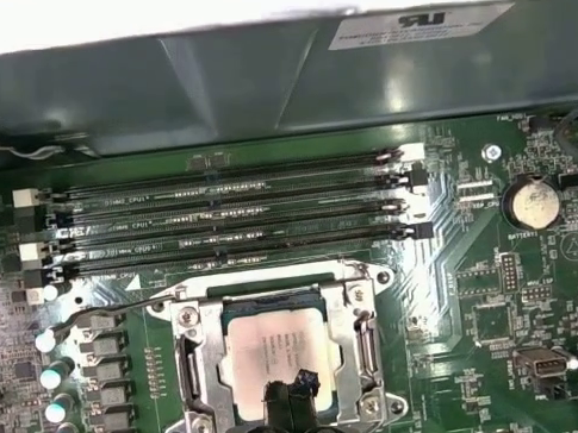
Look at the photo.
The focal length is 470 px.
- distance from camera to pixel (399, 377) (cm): 21
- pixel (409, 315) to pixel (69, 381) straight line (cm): 15
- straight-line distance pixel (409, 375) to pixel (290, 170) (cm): 10
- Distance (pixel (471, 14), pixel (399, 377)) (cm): 16
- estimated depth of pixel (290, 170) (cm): 20
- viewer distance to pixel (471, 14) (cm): 9
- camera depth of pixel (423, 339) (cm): 21
